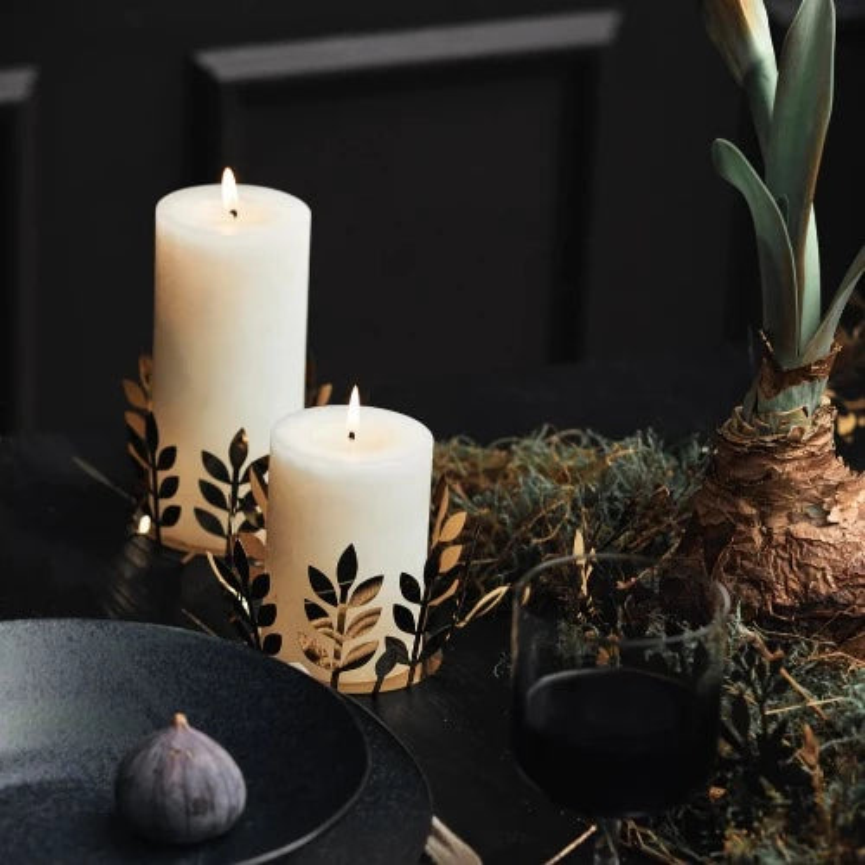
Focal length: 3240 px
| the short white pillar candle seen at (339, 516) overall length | 0.11 m |
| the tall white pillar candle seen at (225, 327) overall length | 0.16 m |
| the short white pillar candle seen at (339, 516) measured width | 0.06 m |
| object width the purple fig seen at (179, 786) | 0.05 m |
